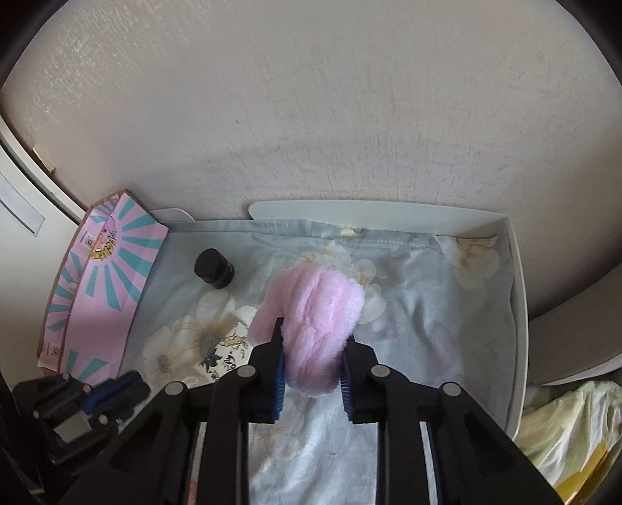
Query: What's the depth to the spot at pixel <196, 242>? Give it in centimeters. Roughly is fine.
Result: 29 cm, roughly.
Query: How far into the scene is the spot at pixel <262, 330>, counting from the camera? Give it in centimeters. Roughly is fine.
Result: Estimated at 12 cm.
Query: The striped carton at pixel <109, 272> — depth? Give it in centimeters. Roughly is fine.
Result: 23 cm, roughly.
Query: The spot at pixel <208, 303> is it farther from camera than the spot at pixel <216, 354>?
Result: Yes.
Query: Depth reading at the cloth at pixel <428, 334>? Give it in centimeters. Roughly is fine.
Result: Depth: 17 cm.
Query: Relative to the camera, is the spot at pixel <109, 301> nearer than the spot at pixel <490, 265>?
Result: No.
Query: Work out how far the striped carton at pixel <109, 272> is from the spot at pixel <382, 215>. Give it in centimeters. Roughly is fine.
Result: Somewhere around 33 cm.
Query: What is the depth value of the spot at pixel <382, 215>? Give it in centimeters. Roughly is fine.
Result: The spot at pixel <382, 215> sits about 21 cm away.
